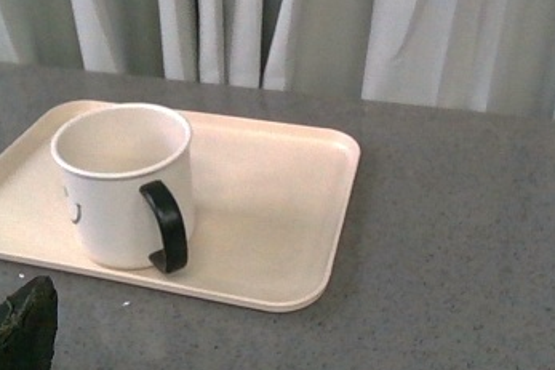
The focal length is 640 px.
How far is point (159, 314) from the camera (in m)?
0.418
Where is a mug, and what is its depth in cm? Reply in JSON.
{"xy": [120, 156], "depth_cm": 47.4}
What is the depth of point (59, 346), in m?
0.395
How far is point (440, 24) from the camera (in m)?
0.589
